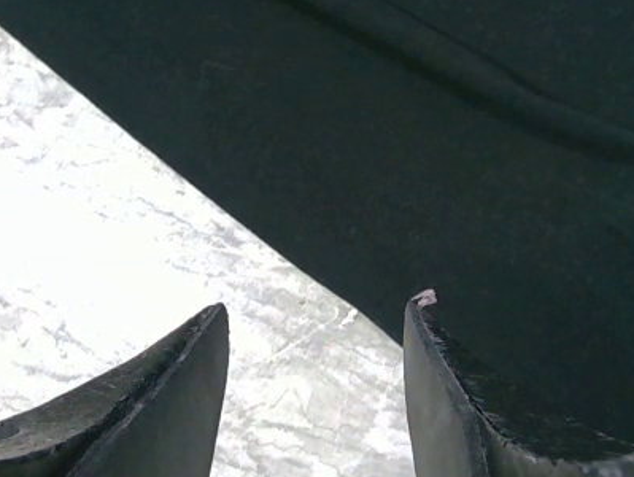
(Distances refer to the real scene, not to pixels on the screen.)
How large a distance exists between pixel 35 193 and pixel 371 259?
0.525ft

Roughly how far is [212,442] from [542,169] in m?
0.177

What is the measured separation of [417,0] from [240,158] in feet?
0.327

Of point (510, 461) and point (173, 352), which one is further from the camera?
point (173, 352)

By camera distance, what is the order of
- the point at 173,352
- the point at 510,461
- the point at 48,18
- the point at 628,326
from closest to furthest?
the point at 510,461 → the point at 173,352 → the point at 628,326 → the point at 48,18

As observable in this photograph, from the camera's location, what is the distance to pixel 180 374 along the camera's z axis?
0.106m

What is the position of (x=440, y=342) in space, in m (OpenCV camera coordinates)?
(0.024, 0.020, 0.119)

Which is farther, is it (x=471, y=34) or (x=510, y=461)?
(x=471, y=34)

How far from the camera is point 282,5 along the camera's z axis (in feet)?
0.891

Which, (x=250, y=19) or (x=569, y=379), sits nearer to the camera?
(x=569, y=379)

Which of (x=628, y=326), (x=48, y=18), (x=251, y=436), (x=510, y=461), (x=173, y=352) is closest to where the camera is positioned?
(x=510, y=461)

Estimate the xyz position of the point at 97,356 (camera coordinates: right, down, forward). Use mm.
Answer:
(-99, 54, 285)

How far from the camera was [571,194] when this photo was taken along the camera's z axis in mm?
246

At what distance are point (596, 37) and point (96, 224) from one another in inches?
9.03

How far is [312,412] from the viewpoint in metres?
0.265

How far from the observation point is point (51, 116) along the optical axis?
29.4cm

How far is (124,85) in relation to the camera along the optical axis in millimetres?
285

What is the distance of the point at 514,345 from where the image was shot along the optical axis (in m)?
0.248

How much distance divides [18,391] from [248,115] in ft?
0.548

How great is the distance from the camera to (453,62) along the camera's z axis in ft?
0.843

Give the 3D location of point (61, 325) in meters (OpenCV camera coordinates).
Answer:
(-0.117, 0.040, 0.289)

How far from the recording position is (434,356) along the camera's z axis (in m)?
0.109

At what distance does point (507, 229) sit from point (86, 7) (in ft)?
0.698
